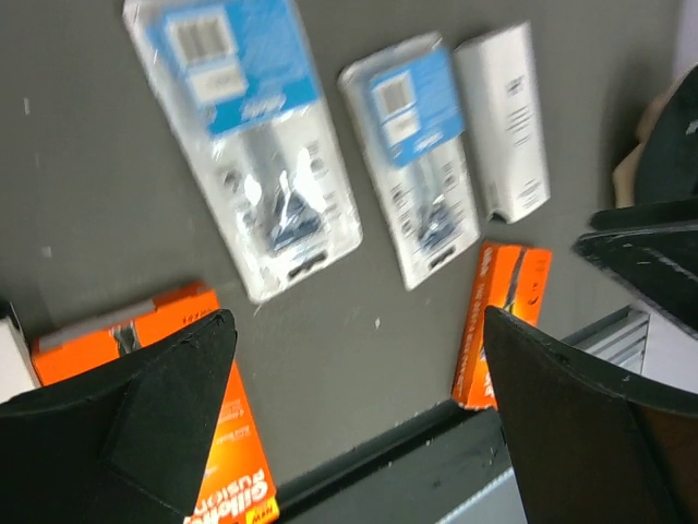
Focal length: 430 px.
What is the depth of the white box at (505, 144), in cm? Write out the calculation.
Real span ≈ 16.6 cm
Opposite edges: (491, 34), (516, 220)
Span in the image = √((516 − 491)² + (220 − 34)²) = 188 px
Depth = focal length × real span ÷ span in the image = 430 × 16.6 ÷ 188 = 38.0 cm
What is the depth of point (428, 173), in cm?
37.8
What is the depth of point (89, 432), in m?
0.070
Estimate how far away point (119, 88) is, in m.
0.236
